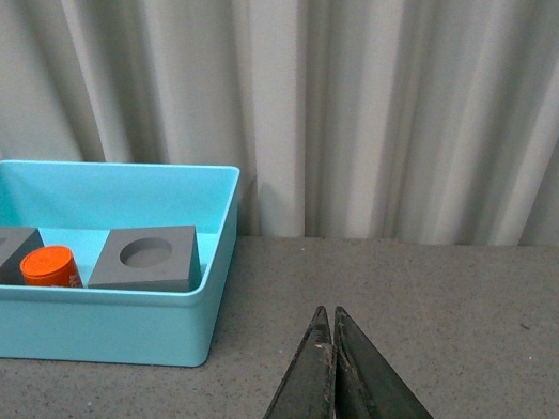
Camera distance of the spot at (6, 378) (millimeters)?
It's 381 millimeters away.
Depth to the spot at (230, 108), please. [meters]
Depth: 0.534 meters.
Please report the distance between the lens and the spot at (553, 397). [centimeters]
36.5 centimeters or so.
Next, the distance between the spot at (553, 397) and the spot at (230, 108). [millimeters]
approx 453 millimeters
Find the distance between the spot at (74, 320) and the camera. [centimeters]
Looks like 35.9 centimeters.
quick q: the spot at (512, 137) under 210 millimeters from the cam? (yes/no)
No.
